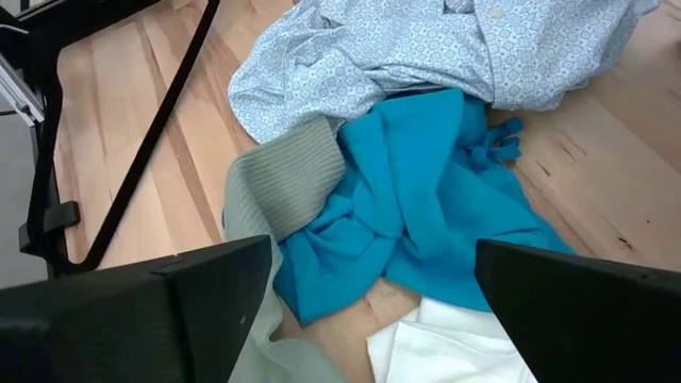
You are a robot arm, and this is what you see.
Input: With 12 o'clock as straight ahead, which is closer to the direction of the white cloth at (445, 345) for a viewer in front of the camera looking back at it: 3 o'clock or 9 o'clock?
Output: 9 o'clock
Input: Suppose the white cloth at (445, 345) gets nudged to the left in the picture; would it end up more centred?
Output: yes
